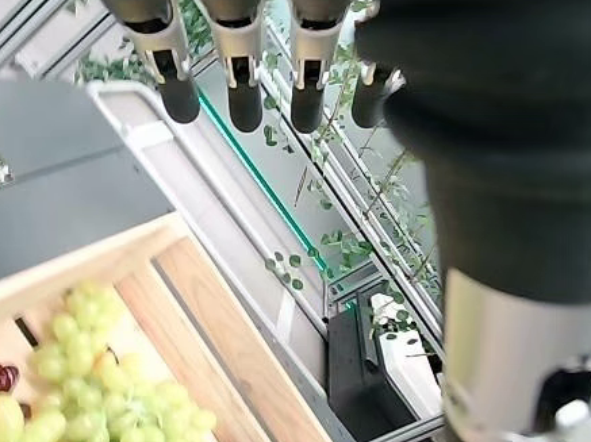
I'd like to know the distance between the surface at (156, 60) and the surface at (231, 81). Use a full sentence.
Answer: The distance from the surface at (156, 60) to the surface at (231, 81) is 38 mm.
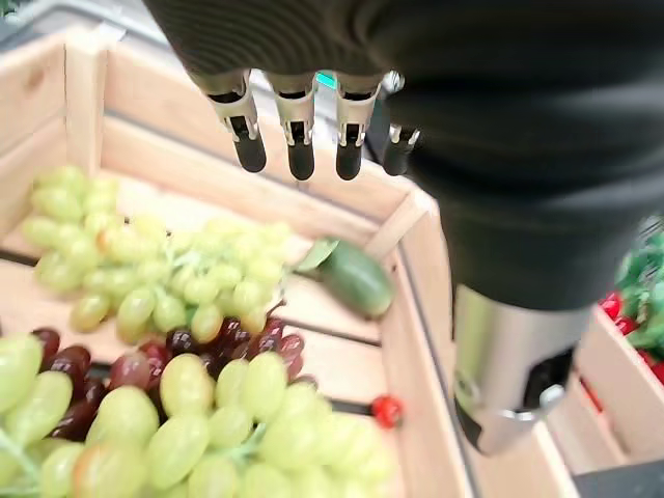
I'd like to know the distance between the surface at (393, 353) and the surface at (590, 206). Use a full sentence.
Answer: The distance from the surface at (393, 353) to the surface at (590, 206) is 295 mm.
